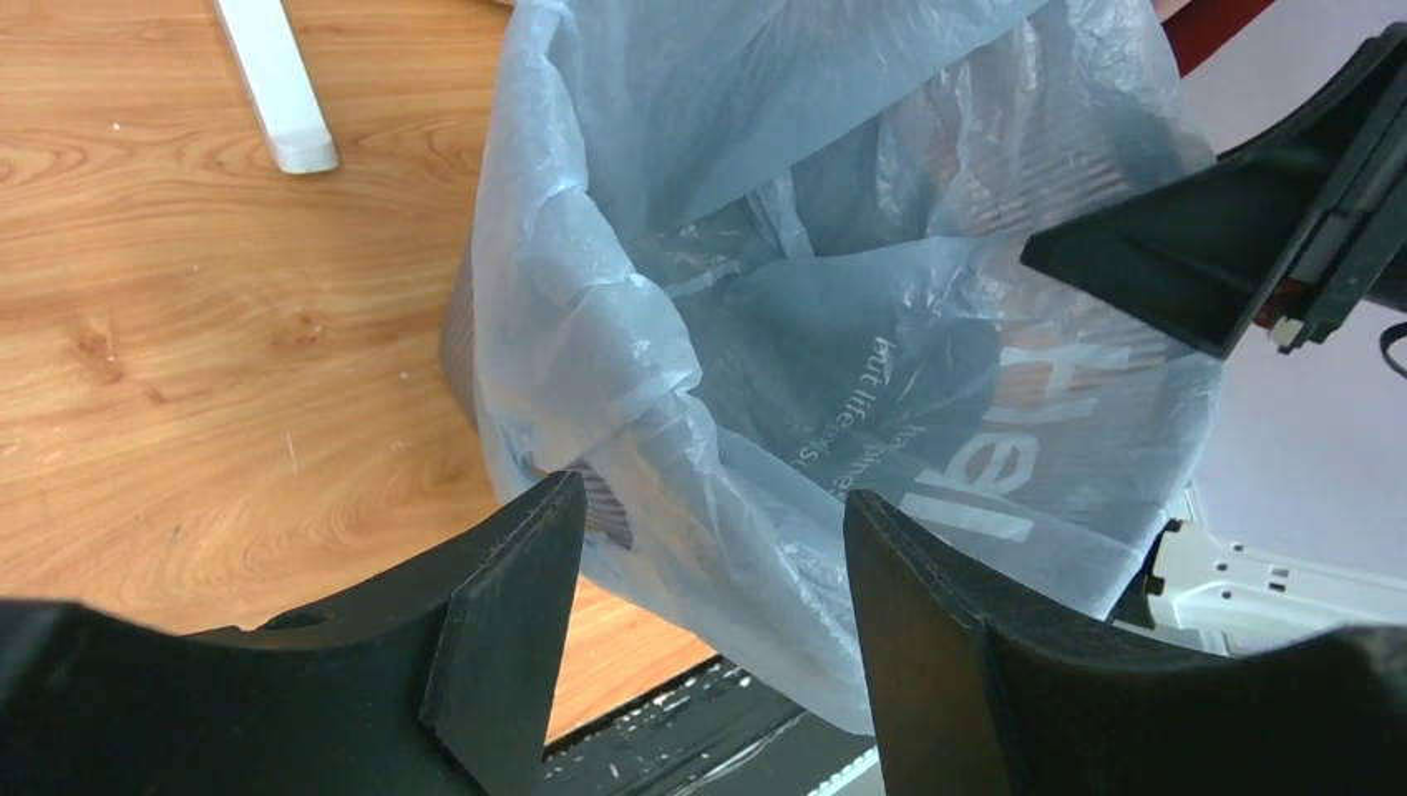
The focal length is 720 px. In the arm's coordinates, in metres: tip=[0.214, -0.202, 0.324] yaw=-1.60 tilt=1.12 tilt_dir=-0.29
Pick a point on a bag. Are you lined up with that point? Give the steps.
Bag: at (764, 327)
Going straight down, the gripper lands at: (662, 499)
Gap right in the picture ≈ 0.140 m
Gap up in the picture ≈ 0.112 m
Picture right, in the arm's axes = (cos(yaw), sin(yaw)) = (cos(-1.60), sin(-1.60)) = (-0.029, -1.000)
Picture up, in the arm's axes = (-sin(yaw), cos(yaw)) = (1.000, -0.029)
Move = gap right × picture right + gap up × picture up = 0.140 × (-0.029, -1.000) + 0.112 × (1.000, -0.029) = (0.108, -0.143) m
New position = tip + move = (0.214, -0.202) + (0.108, -0.143) = (0.322, -0.345) m
Length of the move = √(0.108² + (-0.143)²) = 0.179 m
Lined up (within 0.02 m)? 0.179 ≥ 0.02, so no
